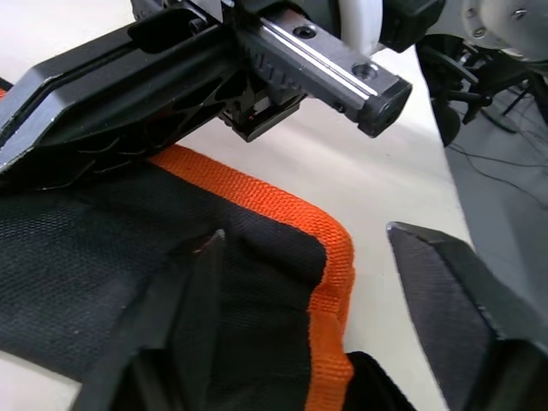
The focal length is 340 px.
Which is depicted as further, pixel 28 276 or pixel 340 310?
pixel 340 310

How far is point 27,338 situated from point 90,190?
0.041 metres

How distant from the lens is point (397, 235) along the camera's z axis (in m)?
0.086

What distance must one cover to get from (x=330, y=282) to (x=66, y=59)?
0.095 metres

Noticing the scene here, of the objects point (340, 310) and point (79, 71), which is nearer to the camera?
point (79, 71)

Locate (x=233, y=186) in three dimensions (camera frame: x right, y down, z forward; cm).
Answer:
(-1.4, -0.6, 12.2)

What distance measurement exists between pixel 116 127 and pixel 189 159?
4.0cm

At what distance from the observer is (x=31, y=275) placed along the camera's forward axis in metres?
0.081

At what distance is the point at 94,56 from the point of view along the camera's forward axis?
0.081 metres

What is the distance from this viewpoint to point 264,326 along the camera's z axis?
0.305 feet

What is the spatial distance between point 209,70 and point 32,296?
0.074 m

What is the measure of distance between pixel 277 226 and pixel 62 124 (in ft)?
0.229

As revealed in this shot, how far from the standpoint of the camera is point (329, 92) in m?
0.085

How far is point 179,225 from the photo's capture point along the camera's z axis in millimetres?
88

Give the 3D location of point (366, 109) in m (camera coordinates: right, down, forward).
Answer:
(0.022, -0.023, 0.081)

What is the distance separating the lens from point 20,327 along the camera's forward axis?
0.263 feet

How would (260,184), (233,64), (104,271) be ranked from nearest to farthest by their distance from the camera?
(104,271), (233,64), (260,184)

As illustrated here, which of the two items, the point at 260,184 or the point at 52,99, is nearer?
the point at 52,99

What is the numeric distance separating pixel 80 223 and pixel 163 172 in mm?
36

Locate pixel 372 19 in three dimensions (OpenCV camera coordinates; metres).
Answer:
(0.030, -0.056, 0.100)

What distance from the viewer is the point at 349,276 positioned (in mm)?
115

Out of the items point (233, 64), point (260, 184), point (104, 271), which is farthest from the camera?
point (260, 184)

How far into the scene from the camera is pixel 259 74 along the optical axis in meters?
0.099
